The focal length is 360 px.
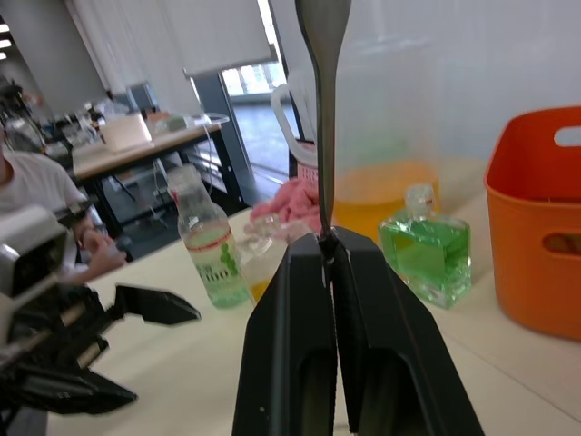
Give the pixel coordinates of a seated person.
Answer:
[27, 201]

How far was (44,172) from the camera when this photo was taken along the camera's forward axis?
103.3cm

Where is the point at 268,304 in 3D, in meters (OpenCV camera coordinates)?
(-0.004, 0.017, 0.067)

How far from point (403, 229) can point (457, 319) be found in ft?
0.362

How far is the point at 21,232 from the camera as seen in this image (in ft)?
0.698

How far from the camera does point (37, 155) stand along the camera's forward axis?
1.041 m

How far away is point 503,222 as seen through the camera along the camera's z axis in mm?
306

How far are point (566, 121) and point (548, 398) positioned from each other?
32.1 centimetres

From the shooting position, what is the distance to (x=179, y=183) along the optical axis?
0.430 metres

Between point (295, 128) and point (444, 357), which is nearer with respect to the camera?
point (444, 357)

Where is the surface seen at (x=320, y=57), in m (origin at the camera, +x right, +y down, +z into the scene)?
(0.007, -0.036, 0.081)

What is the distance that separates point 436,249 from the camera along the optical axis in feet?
1.223

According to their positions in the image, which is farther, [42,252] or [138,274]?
[138,274]

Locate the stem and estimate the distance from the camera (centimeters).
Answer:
(324,109), 8.3 centimeters

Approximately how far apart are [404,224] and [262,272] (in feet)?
0.550

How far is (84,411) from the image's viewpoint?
0.204m

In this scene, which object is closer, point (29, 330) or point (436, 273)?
point (29, 330)

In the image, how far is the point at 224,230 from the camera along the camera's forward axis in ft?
1.504

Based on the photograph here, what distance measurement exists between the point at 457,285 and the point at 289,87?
1.111ft
